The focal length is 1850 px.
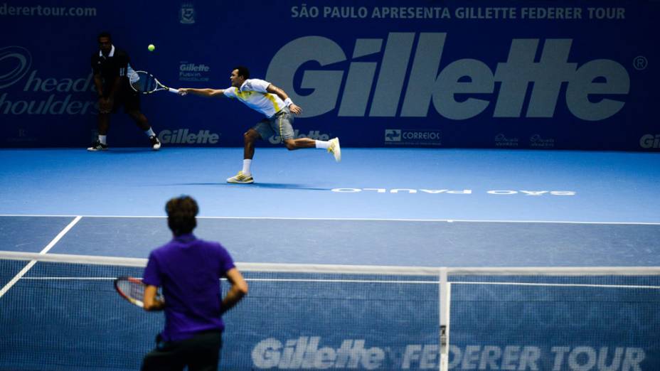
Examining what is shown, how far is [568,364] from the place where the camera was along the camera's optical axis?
1194 cm

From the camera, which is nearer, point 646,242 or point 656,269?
point 656,269

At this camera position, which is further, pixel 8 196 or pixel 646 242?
pixel 8 196

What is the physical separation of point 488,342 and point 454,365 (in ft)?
1.47

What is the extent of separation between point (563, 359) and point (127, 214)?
12123 millimetres

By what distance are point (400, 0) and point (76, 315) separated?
24.0m

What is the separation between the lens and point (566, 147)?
37594mm

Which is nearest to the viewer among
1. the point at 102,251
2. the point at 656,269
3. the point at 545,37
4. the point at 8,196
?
the point at 656,269

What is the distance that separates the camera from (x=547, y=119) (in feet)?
123

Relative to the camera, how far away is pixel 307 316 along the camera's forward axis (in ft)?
40.9

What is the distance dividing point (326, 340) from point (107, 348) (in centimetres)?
159

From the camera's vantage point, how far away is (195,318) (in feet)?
29.6

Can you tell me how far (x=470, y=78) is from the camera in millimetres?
37062

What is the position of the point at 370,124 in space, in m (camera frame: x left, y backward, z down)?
(-0.84, -37.81, -1.26)

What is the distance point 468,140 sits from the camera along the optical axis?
124ft

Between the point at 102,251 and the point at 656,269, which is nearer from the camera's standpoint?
the point at 656,269

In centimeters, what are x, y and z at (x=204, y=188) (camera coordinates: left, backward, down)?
(188, -2769, 5)

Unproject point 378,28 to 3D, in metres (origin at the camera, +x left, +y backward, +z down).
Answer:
(-0.95, -36.72, -3.11)

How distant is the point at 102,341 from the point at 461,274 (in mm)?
3307

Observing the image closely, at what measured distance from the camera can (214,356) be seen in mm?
9117

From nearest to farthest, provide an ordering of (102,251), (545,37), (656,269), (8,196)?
(656,269) → (102,251) → (8,196) → (545,37)

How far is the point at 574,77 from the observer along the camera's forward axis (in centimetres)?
3681

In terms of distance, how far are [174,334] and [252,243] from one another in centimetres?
1098
